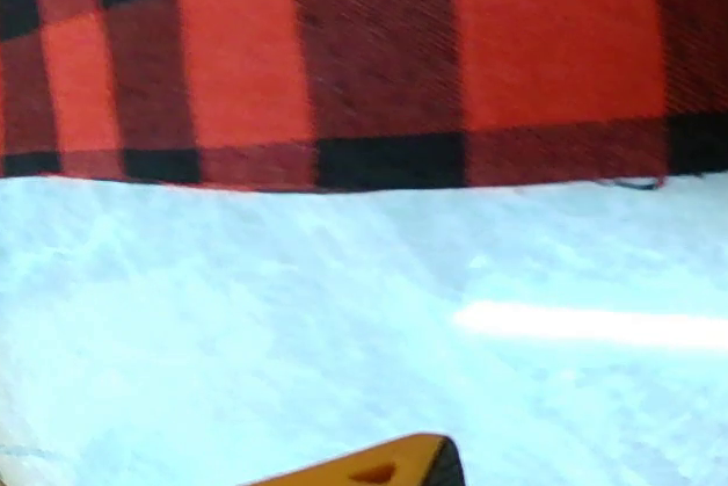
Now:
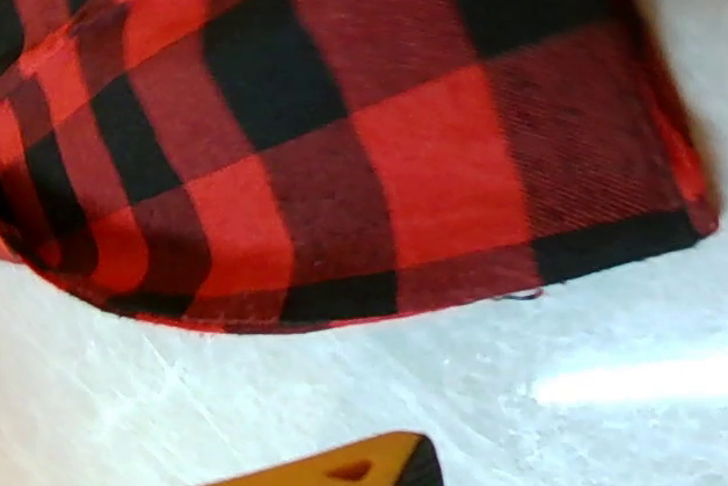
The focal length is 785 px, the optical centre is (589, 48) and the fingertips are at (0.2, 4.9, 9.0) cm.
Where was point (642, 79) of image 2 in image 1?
out of view
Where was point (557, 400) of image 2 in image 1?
[618, 333]
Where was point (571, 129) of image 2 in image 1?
out of view
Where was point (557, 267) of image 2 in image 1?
[696, 154]
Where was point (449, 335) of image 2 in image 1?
[493, 227]
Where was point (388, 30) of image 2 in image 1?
out of view
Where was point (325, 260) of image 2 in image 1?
[358, 108]
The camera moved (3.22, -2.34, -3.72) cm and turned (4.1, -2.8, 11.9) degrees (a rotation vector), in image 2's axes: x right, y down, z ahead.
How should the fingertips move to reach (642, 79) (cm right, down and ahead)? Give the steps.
Same point in image 1: out of view, so can't triangulate
Depth ≈ 14.6 cm
Right of the camera = (x − centre x) × depth ÷ focal length = (642 − 589) × 14.6 ÷ 785 = 1.0 cm
Down from the camera = (y − centre y) × depth ÷ focal length = (79 − 48) × 14.6 ÷ 785 = 0.6 cm
Offset = (right, down, depth) − fingertips = (1.0, 0.6, 14.6) − (0.2, 4.9, 9.0) = (0.8, -4.3, 5.6) cm
Between the fingers? no
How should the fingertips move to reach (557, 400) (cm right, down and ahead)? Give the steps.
Same point in image 1: (618, 333)
Lens distortion: small
Without the rotation = (618, 333) rotated by (-4.1, 2.8, -11.9) degrees = (724, 383)
Disparity in x = 724 − 557 = 167 px
Pixels from centre = 724 − 589 = 135 px
Depth = (focal length × move right − pixels from centre × move ahead) ÷ disparity = (785 × 3.22 − 135 × (-3.72)) ÷ 167 = (2527.7 − (-502.2)) ÷ 167 = 3029.9 ÷ 167 = 18.1 cm
Right of the camera ≈ -0.8 cm
Down from the camera ≈ 8.8 cm
Offset = (right, down, depth) − fingertips = (-0.8, 8.8, 18.1) − (0.2, 4.9, 9.0) = (-1.0, 3.9, 9.1) cm
Between the fingers? no
